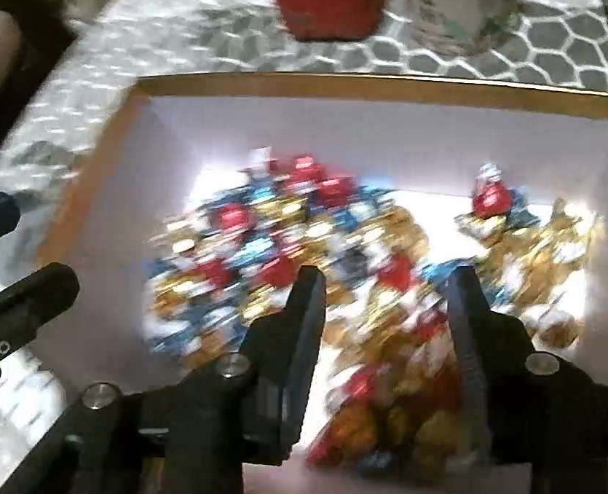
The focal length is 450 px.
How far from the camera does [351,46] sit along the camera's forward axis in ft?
1.035

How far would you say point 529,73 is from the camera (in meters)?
0.255

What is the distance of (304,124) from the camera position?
22.0 centimetres

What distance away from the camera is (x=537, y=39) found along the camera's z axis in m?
0.262

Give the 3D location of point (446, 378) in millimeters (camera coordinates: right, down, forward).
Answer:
(60, 59, 184)

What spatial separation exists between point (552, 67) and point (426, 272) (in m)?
0.174

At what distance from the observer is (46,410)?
280 mm

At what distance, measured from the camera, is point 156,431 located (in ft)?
0.242

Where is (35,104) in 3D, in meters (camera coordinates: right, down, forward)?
(-0.336, -0.152, 0.459)

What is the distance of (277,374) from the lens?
0.084m

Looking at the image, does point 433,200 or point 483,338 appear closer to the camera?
point 483,338

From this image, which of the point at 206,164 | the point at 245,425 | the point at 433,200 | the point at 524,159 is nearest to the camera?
the point at 245,425

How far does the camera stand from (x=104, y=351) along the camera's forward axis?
0.240 meters

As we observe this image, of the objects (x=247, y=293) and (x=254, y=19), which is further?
(x=254, y=19)

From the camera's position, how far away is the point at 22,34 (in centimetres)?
77.5

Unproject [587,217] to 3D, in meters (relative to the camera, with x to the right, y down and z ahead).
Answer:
(0.136, -0.010, 0.186)

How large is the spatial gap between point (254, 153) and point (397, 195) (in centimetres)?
8.6

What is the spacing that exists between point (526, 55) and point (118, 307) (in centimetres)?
31.2

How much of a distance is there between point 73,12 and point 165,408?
1.320 m

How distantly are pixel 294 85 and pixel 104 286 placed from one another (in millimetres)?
154

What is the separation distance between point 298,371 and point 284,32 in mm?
333

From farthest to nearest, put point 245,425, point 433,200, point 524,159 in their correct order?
point 433,200 → point 524,159 → point 245,425
